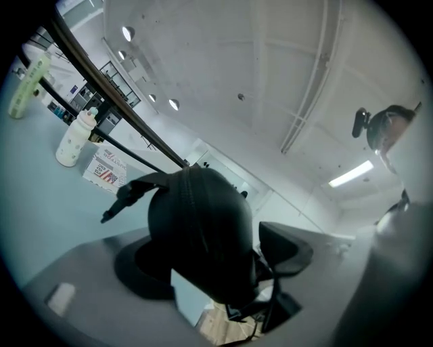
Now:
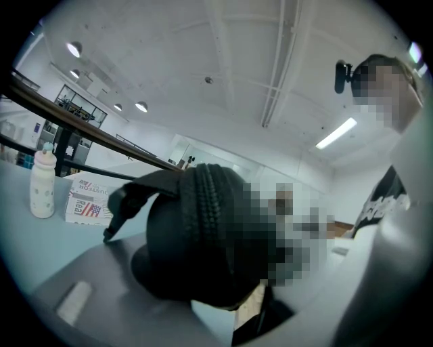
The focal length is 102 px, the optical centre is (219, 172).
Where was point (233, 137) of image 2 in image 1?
[251, 155]
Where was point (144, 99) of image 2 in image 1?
[178, 98]
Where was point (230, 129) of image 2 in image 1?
[249, 147]
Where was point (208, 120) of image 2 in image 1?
[231, 133]
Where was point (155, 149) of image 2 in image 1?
[174, 146]
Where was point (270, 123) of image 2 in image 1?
[289, 151]
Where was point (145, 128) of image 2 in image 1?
[172, 124]
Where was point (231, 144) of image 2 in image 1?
[246, 161]
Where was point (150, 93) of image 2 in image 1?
[185, 94]
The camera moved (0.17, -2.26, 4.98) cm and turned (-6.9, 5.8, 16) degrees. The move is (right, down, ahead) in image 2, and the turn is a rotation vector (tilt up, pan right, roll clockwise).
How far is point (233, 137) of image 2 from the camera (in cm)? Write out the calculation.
Match in image 1: (251, 155)
Lens distortion: small
Corrected for the turn = (251, 155) rotated by (6.9, -5.8, -16) degrees = (233, 136)
Parallax in y = 136 - 137 = -1 px, too small to triangulate
Depth by eye ≈ 337.8 cm
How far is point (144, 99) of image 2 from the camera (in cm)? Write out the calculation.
Match in image 1: (178, 98)
Lens distortion: too large to triangulate
Depth by eye ≈ 381.1 cm
